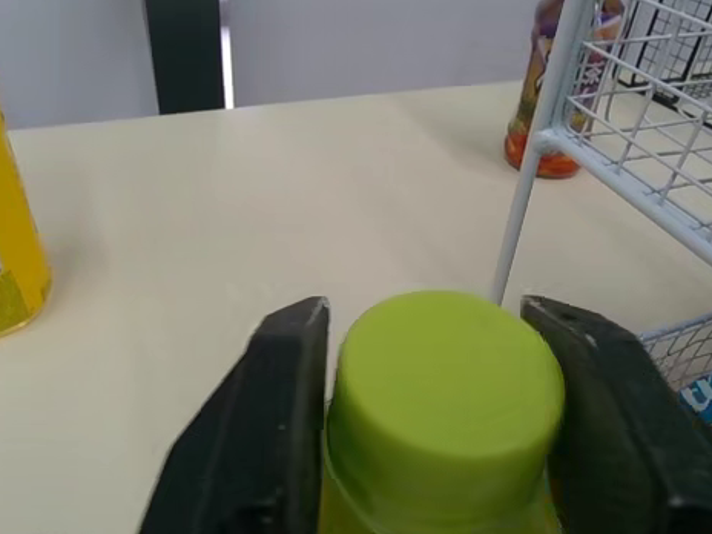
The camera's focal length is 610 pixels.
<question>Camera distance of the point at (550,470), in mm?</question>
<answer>85</answer>
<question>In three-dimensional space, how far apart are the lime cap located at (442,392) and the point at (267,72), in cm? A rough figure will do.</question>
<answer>66</answer>
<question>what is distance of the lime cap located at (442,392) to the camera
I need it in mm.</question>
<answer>75</answer>
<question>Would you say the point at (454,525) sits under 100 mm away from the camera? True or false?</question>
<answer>true</answer>
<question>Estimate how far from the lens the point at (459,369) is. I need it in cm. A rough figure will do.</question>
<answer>8</answer>
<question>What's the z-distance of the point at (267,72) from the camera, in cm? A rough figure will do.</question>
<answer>69</answer>
